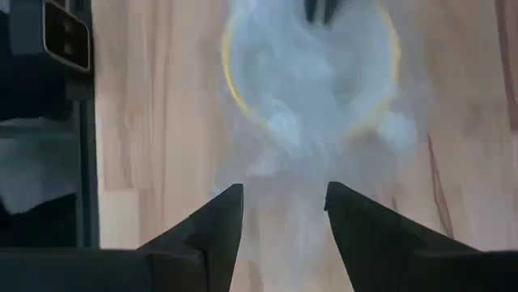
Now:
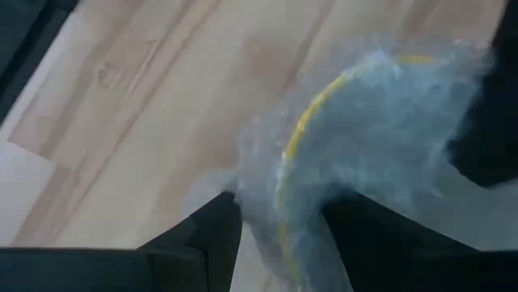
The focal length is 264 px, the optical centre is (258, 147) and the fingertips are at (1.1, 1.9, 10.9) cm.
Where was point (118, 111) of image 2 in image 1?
[152, 138]
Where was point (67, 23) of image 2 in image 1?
[96, 104]
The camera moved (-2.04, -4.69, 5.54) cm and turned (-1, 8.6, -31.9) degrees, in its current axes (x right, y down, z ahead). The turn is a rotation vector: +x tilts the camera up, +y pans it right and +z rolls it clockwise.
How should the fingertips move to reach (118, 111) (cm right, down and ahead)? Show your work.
In image 1: (152, 138)
Lens distortion: small
Corrected for the turn = (152, 138) rotated by (1, -8.6, 31.9) degrees = (129, 63)
Disparity in y = 63 − 111 = -48 px
Pixels from centre = 63 − 147 = -84 px
Depth = (focal length × move down − pixels from centre × move ahead) / disparity = (264 × (-4.69) − (-84) × 5.54) / (-48) = (-1238.16 − (-465.36)) / (-48) = -772.8 / (-48) = 16.1 cm
Right of the camera = (x − centre x) × depth / focal length = (118 − 258) × 16.1 / 264 = -8.5 cm
Down from the camera = (y − centre y) × depth / focal length = (111 − 147) × 16.1 / 264 = -2.2 cm
From the fingertips = (right, down, depth) − fingertips = (-8.5, -2.2, 16.1) − (1.1, 1.9, 10.9) = (-9.6, -4.1, 5.2) cm
Between the fingers? no
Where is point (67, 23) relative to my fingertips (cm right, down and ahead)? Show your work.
In image 1: (96, 104)
Lens distortion: small
Corrected for the turn = (96, 104) rotated by (1, -8.6, 31.9) degrees = (93, -4)
Disparity in y = -4 − 23 = -27 px
Pixels from centre = -4 − 147 = -151 px
Depth = (focal length × move down − pixels from centre × move ahead) / disparity = (264 × (-4.69) − (-151) × 5.54) / (-27) = (-1238.16 − (-836.54)) / (-27) = -401.62 / (-27) = 14.9 cm
Right of the camera ≈ -11.0 cm
Down from the camera ≈ -7.1 cm
From the fingertips = (right, down, depth) − fingertips = (-11.0, -7.1, 14.9) − (1.1, 1.9, 10.9) = (-12.1, -9.0, 4.0) cm
Between the fingers? no
